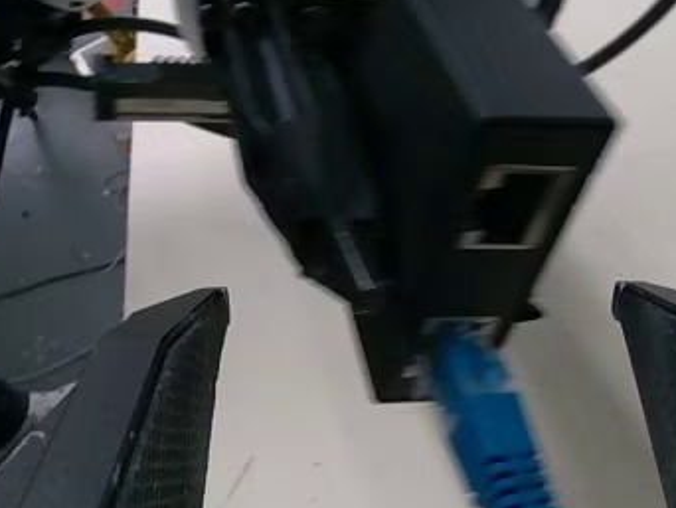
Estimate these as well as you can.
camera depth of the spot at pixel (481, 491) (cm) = 10.5
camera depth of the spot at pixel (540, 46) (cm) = 10.3
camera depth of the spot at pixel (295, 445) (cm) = 24.4
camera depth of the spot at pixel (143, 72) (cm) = 16.4
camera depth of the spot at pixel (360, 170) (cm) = 12.1
